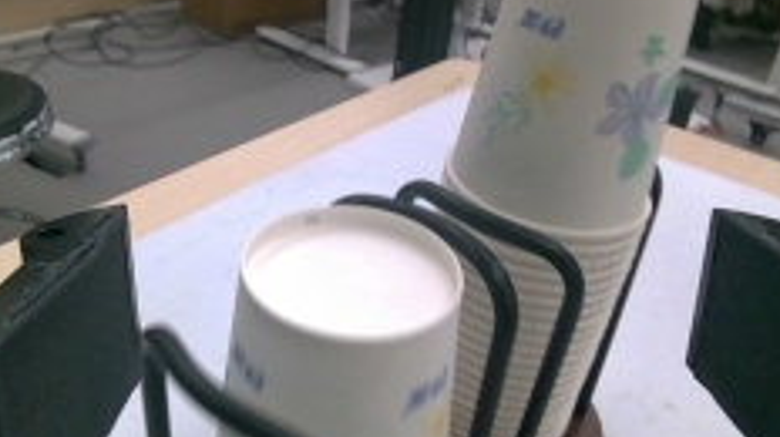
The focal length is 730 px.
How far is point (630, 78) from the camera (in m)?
0.206
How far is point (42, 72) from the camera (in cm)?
217.2
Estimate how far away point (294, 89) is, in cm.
223.0
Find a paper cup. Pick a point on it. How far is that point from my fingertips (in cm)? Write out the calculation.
Where the fingertips would meet: at (416, 282), depth ≈ 11.2 cm
Paper cup: at (569, 105), depth ≈ 21.1 cm
Forward = object depth - fingertip depth = 21.1 - 11.2 = 9.9 cm
Right of the fingertips ≈ 5.4 cm
Down from the fingertips ≈ -4.5 cm
Total distance = √(forward² + right² + down²) = √(9.9² + 5.4² + (-4.5)²) = 12.1 cm
